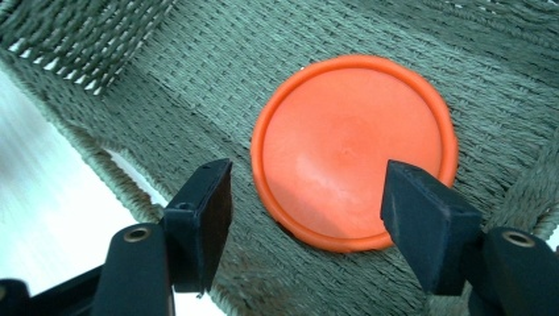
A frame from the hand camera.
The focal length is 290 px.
distance the point at [100, 213] and the point at [512, 191]
[meters] No need to be exact. Answer: approx. 0.36 m
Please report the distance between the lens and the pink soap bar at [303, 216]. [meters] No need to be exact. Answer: can't see any pink soap bar
